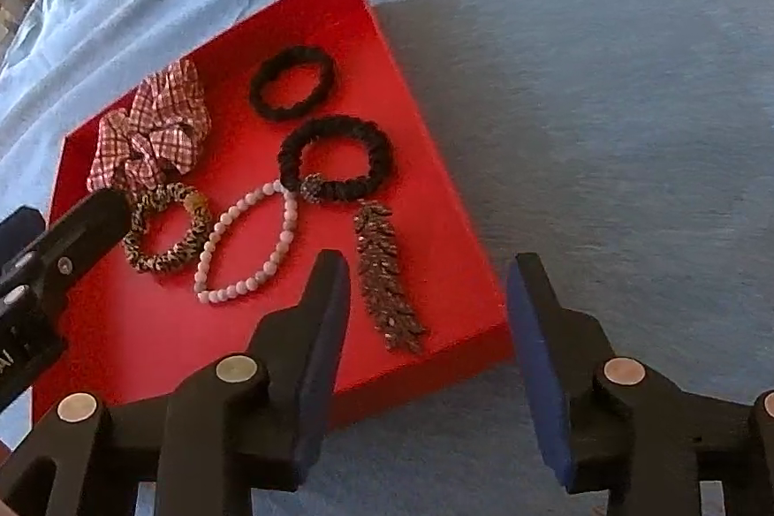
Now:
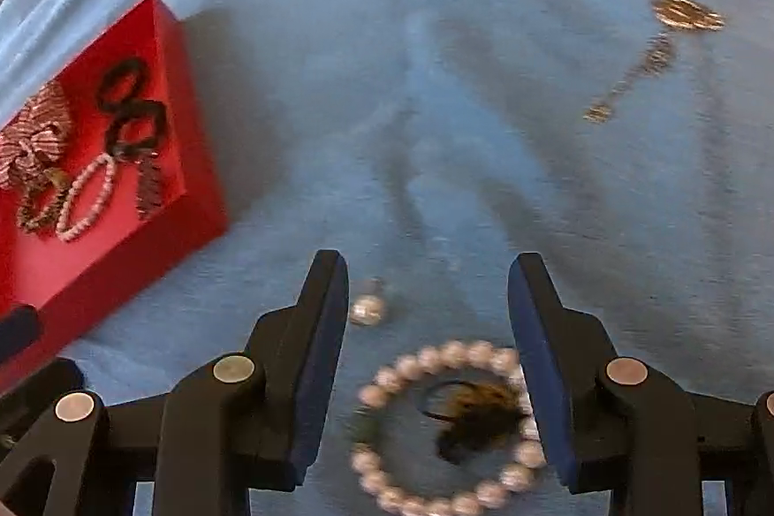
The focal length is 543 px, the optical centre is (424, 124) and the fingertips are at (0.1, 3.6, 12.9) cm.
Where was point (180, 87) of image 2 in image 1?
[405, 108]
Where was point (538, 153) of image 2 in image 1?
out of view
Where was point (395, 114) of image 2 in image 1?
out of view
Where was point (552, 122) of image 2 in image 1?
out of view
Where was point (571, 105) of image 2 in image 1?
out of view
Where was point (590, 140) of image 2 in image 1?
out of view
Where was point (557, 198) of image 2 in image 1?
out of view
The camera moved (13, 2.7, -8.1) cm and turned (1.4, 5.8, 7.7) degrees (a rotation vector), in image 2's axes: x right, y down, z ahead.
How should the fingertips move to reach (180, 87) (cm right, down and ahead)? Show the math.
In image 1: (405, 108)
Lens distortion: too large to triangulate
Depth by eye ≈ 32.0 cm
Right of the camera ≈ -15.5 cm
Down from the camera ≈ -2.3 cm
Offset = (right, down, depth) - fingertips = (-15.5, -2.3, 32.0) - (0.1, 3.6, 12.9) = (-15.6, -5.9, 19.1) cm
If I closed now, would that point be between the fingertips? no
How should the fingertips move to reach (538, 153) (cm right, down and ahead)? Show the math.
In image 1: out of view, so can't triangulate
Depth by eye ≈ 21.6 cm
Right of the camera = (x - centre x) · depth / focal length = (538 - 424) · 21.6 / 543 = 4.5 cm
Down from the camera = (y - centre y) · depth / focal length = (153 - 124) · 21.6 / 543 = 1.2 cm
Offset = (right, down, depth) - fingertips = (4.5, 1.2, 21.6) - (0.1, 3.6, 12.9) = (4.4, -2.4, 8.7) cm
If I closed now, would that point be between the fingertips? no
